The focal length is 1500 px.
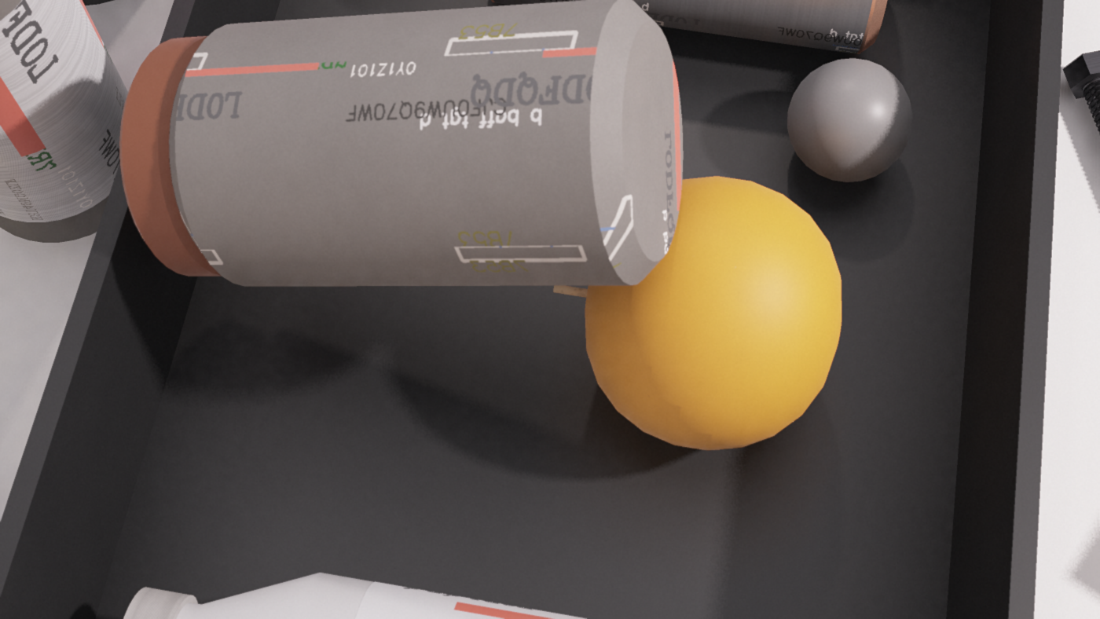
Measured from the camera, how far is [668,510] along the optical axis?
0.457m

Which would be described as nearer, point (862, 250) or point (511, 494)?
point (511, 494)

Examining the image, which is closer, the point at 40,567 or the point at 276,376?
the point at 40,567

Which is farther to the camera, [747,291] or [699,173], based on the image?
[699,173]

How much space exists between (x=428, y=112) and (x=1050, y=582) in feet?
0.778

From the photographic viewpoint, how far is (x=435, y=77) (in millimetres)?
365

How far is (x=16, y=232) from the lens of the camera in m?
0.497

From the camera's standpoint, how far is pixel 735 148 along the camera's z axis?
50.7cm

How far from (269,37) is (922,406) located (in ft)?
0.750

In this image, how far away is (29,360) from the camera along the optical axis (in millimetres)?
482

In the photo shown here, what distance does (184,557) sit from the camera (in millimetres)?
453

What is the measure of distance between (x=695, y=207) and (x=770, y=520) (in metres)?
0.104

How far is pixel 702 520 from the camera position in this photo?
455mm

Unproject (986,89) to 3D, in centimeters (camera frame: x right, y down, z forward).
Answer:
(14.9, -7.5, 51.1)

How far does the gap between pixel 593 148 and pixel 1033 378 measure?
0.138 metres

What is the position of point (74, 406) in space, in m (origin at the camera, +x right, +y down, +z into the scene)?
(-0.128, 0.026, 0.404)

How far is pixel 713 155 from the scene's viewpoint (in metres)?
0.506

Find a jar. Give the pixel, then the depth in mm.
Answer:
[411, 148], 364 mm
